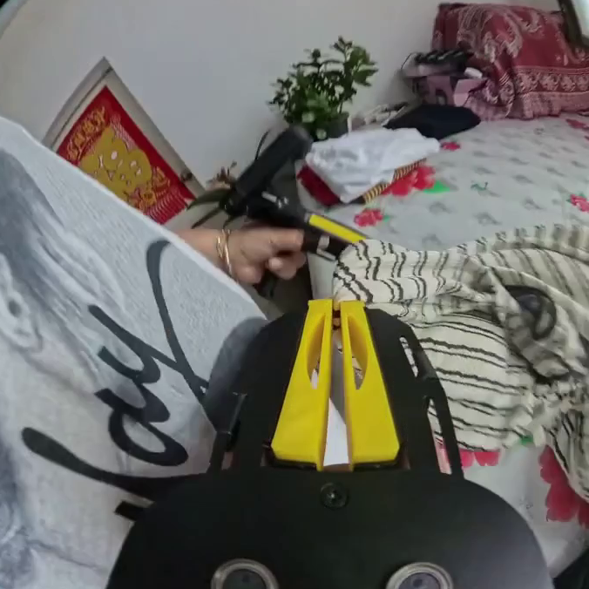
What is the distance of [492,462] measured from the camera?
0.21 metres

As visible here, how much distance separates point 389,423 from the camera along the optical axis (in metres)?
0.06

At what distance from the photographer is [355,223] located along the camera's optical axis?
68.6cm

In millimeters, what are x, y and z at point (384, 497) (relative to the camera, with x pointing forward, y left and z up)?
(39, -18, -43)

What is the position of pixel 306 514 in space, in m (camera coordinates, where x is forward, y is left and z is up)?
(0.039, -0.001, -0.046)

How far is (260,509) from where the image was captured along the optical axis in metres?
0.04

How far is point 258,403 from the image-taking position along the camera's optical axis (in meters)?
0.07

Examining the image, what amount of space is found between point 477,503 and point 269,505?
4.7 cm

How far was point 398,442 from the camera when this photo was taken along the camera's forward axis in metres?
0.06

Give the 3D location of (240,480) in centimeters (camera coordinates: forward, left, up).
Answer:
(4.7, 1.4, -4.3)

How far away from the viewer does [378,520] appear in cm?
3.5

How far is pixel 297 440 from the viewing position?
0.06m

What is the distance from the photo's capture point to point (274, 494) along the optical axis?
4.3 cm
